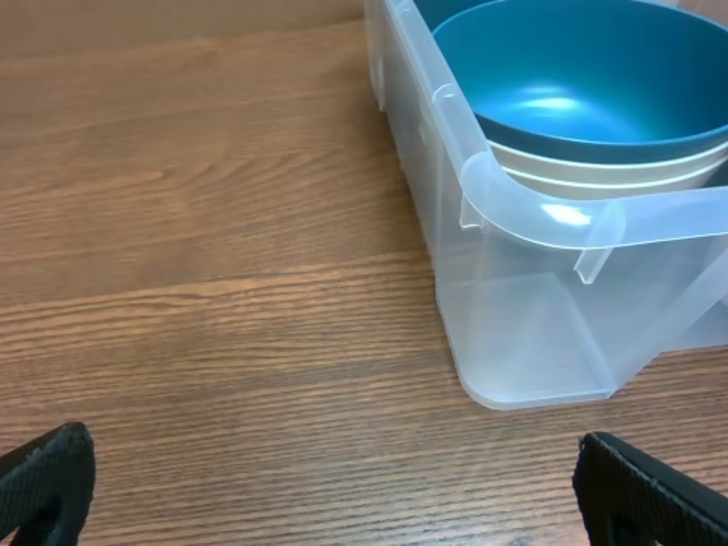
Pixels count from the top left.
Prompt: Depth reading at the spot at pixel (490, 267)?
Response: 164 mm.

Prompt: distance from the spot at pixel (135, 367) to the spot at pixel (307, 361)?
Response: 91 mm.

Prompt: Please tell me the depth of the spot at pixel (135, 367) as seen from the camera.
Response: 252 mm.

